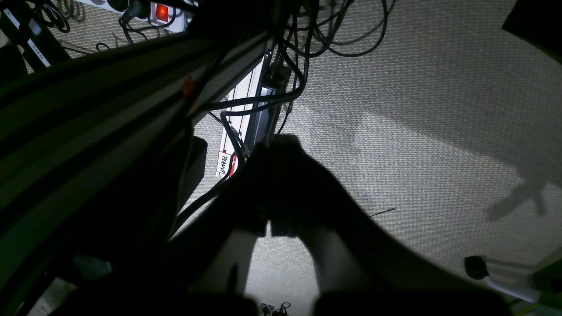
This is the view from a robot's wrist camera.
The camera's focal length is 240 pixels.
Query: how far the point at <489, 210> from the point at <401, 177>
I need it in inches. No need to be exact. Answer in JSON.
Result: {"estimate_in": 12}
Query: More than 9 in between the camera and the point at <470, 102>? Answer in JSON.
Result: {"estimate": true}
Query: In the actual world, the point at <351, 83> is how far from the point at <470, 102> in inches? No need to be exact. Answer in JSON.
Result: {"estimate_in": 10}
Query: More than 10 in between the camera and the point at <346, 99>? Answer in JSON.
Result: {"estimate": true}
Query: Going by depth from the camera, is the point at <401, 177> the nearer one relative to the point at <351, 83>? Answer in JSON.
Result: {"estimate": false}
